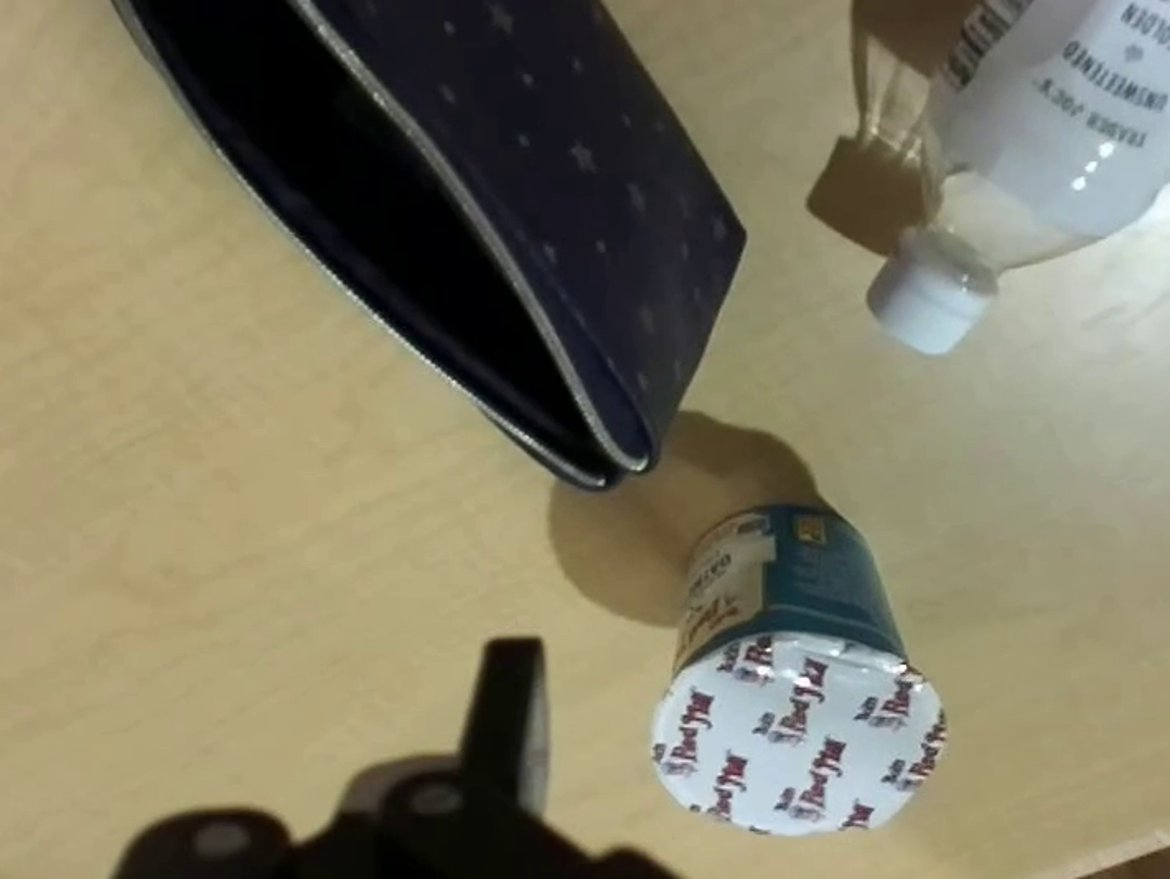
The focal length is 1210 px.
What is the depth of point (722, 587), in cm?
41.1
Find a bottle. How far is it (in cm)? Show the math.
Location: (1103, 53)
Edges: (959, 40), (1159, 190)
Span in pixels = √((1159 - 959)² + (190 - 40)²) = 250 px
Actual span ≈ 6.2 cm
Distance from the camera = focal length · actual span / span in pixels = 1210 · 6.2 / 250 = 30.0 cm
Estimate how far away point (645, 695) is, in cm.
50.6
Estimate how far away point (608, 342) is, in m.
0.28
